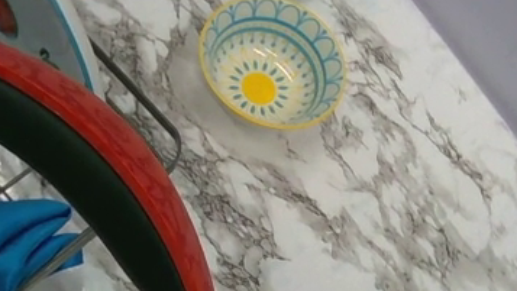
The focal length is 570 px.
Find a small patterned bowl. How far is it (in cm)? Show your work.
Position in the image: (274, 65)
Edge pixels: (202, 62), (343, 62)
Size in pixels = 343 - 202 = 141 px
True size ≈ 11.8 cm
Distance = focal length · true size / size in pixels = 570 · 11.8 / 141 = 47.7 cm
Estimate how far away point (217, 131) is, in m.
0.487
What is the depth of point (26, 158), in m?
0.108
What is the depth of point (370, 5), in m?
0.568
